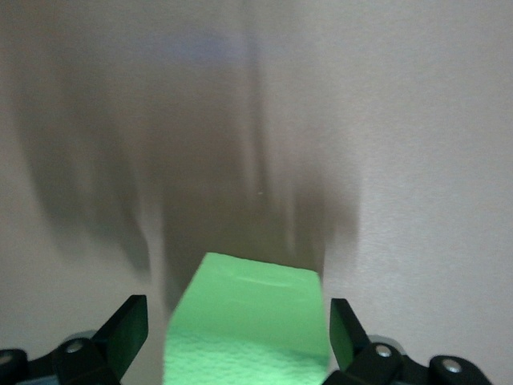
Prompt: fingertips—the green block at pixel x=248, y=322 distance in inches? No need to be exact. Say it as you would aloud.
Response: Two inches

